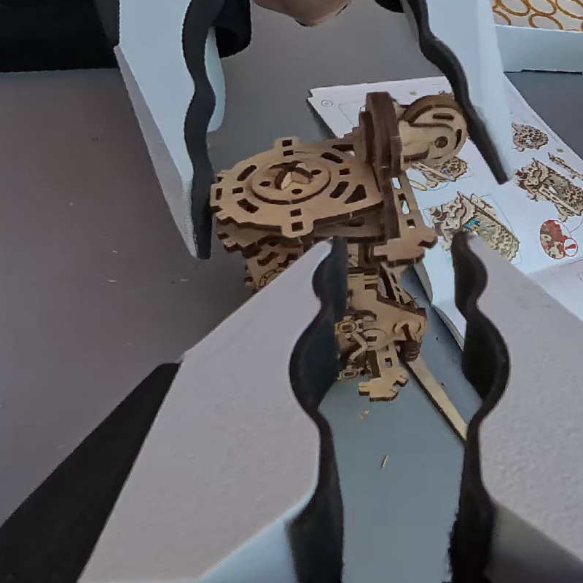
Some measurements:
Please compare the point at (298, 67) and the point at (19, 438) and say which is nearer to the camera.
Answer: point at (19, 438)
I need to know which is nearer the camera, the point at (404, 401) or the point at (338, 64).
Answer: point at (404, 401)
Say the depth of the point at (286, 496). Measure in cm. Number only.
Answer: 7.4
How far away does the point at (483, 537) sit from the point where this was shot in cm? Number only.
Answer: 6.9
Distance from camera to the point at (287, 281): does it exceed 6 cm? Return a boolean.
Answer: true
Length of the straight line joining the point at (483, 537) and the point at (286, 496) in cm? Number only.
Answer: 2.5
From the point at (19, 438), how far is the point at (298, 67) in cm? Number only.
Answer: 24.5
